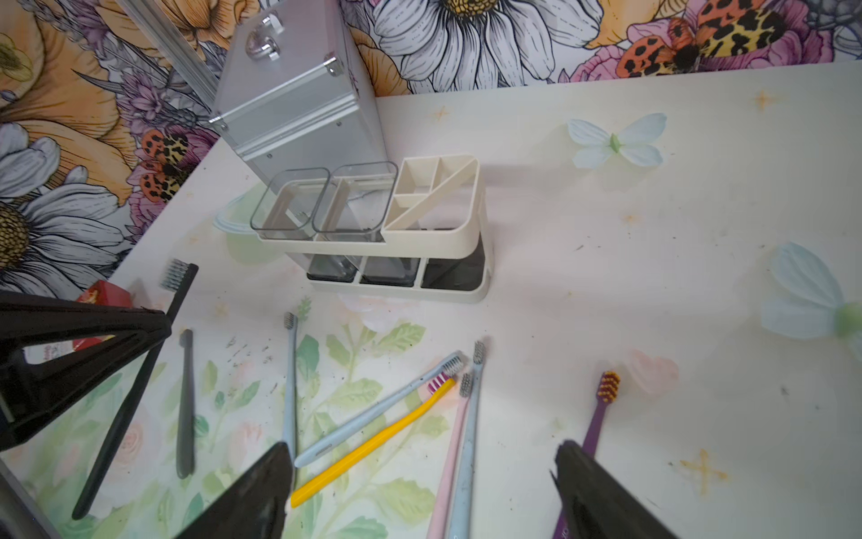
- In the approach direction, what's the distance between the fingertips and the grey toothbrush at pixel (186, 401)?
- About 20.3 centimetres
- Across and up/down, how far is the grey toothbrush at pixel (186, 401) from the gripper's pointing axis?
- Left 29.1 centimetres; down 19.8 centimetres
